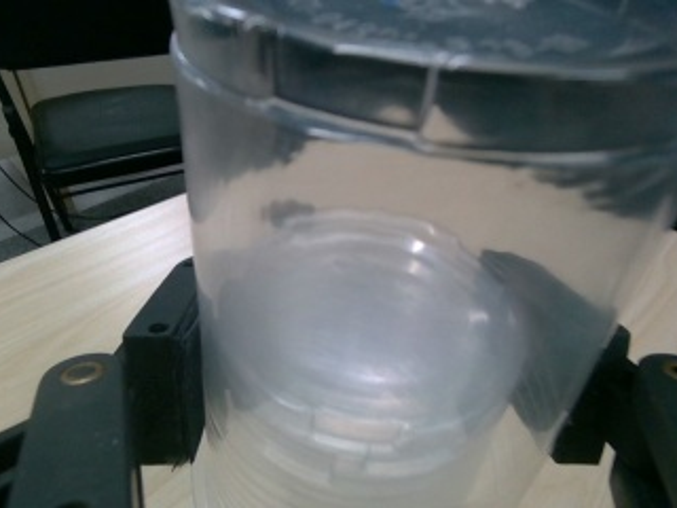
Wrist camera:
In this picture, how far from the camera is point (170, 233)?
0.372 m

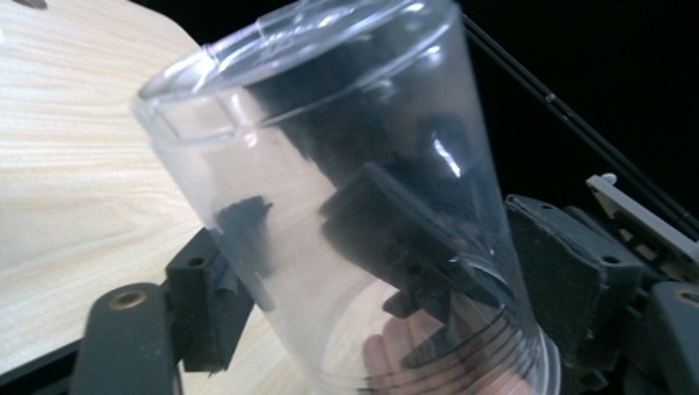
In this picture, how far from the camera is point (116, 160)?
0.261 m

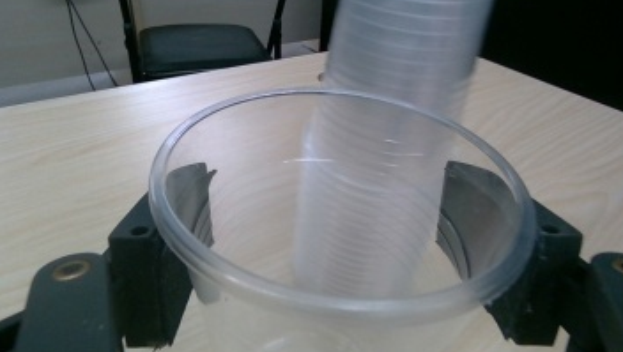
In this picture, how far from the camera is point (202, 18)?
1.397 m

